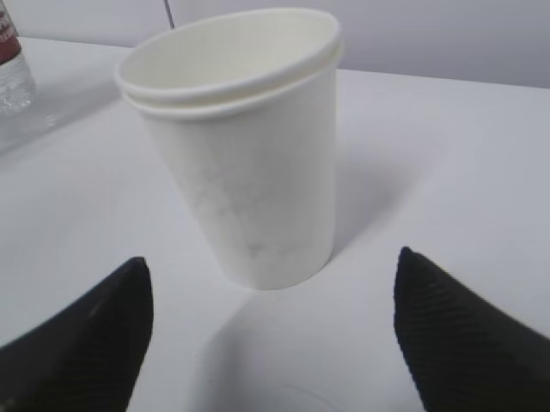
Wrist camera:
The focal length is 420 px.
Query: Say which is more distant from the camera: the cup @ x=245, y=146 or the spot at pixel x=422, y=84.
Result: spot at pixel x=422, y=84
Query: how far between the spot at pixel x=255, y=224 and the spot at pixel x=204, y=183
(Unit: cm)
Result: 2
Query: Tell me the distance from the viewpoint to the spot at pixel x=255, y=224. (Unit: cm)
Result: 15
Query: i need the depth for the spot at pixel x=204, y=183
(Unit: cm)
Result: 14
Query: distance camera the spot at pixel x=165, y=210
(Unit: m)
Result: 0.23
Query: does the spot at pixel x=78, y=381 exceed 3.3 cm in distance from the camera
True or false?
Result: True.
